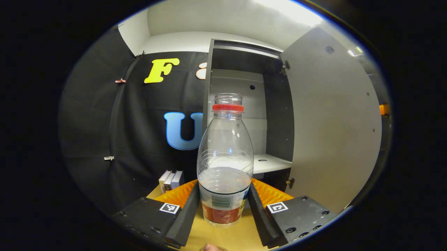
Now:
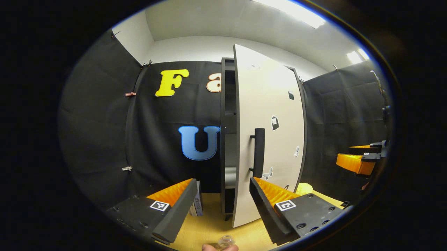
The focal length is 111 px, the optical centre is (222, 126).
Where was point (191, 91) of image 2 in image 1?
[180, 78]
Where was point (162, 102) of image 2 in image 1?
[150, 88]
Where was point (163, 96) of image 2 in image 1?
[152, 82]
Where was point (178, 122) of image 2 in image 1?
[164, 108]
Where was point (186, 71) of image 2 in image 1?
[177, 60]
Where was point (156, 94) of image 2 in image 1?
[145, 81]
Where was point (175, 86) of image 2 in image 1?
[165, 73]
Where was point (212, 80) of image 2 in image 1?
[202, 68]
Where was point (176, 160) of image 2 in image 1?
[159, 149]
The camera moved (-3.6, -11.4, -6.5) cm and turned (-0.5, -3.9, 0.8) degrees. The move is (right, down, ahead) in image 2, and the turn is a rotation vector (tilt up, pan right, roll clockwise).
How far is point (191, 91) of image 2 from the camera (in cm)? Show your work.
In image 1: (180, 78)
Lens distortion: too large to triangulate
Depth ~ 87.2 cm
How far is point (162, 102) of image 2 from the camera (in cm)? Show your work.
In image 1: (150, 88)
Lens distortion: too large to triangulate
Depth ~ 82.1 cm
